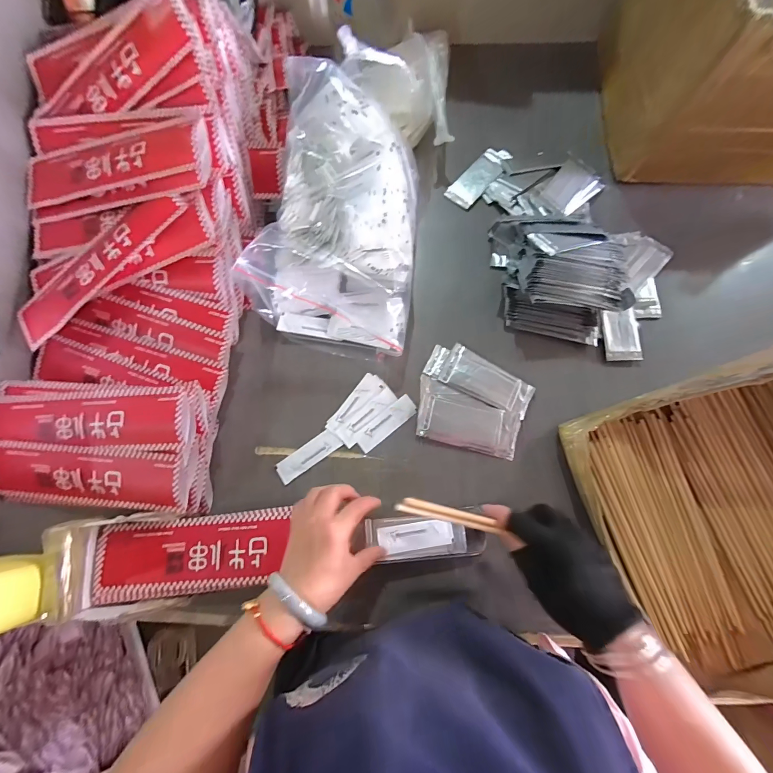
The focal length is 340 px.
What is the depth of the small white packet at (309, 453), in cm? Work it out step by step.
Edge pixels: (279, 476), (336, 436)
True size ≈ 9.5 cm
Size in the image = √((336 − 279)² + (476 − 436)²) = 70 px
Depth = focal length × true size ÷ size in the image = 340 × 9.5 ÷ 70 = 46.1 cm
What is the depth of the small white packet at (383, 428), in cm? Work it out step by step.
Edge pixels: (359, 446), (412, 401)
True size ≈ 9.6 cm
Size in the image = √((412 − 359)² + (446 − 401)²) = 70 px
Depth = focal length × true size ÷ size in the image = 340 × 9.6 ÷ 70 = 46.6 cm
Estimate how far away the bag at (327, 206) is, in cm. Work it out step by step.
Edge pixels: (336, 63), (286, 332)
True size ≈ 37.1 cm
Size in the image = √((336 − 286)² + (332 − 63)²) = 274 px
Depth = focal length × true size ÷ size in the image = 340 × 37.1 ÷ 274 = 46.0 cm
